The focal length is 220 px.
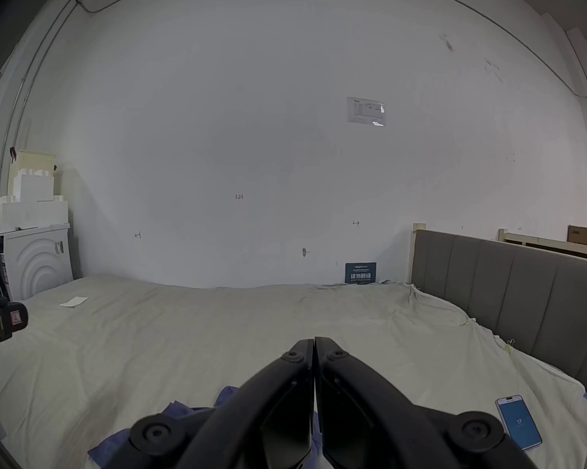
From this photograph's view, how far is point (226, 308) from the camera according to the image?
32.90 inches

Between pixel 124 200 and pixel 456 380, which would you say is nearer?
pixel 456 380

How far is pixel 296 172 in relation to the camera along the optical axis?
3.653 feet

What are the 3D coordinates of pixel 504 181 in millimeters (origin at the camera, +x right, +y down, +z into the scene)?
(1525, -414, 1115)

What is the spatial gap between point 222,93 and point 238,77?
0.13 metres

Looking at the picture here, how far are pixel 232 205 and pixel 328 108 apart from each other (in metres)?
0.72

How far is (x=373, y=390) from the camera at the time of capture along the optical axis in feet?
0.19

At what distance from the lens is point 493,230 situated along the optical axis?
1.15 m

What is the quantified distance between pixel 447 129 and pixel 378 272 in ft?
3.31

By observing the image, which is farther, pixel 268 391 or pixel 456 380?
pixel 456 380

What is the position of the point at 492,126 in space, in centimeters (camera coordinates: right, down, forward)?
(141.8, -82.5, 107.3)

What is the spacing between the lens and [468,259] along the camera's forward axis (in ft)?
2.06

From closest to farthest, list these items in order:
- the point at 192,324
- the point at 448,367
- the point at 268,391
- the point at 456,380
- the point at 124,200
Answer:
the point at 268,391, the point at 456,380, the point at 448,367, the point at 192,324, the point at 124,200

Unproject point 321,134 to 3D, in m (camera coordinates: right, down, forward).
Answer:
(0.137, -0.523, 1.095)

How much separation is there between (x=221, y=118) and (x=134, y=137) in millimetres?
582

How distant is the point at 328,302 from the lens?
0.89 meters

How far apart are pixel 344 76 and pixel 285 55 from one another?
367 mm

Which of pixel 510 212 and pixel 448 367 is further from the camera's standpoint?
pixel 510 212

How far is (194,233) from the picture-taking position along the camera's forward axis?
1.13 metres

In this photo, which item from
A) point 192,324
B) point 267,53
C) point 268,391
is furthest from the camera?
point 267,53

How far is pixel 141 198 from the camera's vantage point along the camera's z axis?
43.85 inches

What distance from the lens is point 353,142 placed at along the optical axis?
1100 mm

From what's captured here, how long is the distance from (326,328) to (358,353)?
16.6 centimetres
